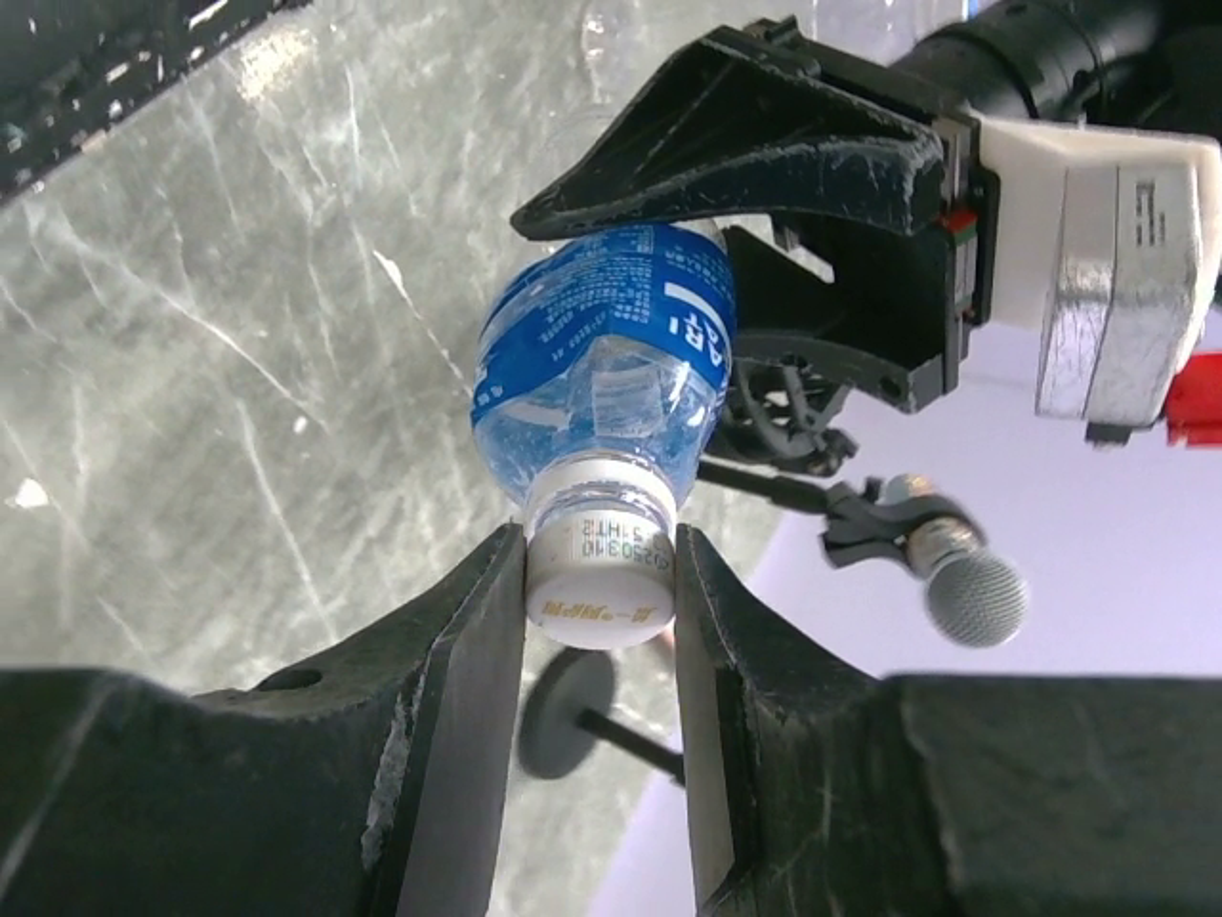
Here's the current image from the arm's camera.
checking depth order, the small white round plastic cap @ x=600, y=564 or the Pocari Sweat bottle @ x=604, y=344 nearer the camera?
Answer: small white round plastic cap
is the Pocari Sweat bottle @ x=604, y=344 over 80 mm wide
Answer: No.
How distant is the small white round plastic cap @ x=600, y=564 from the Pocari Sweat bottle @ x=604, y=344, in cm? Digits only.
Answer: 6.1
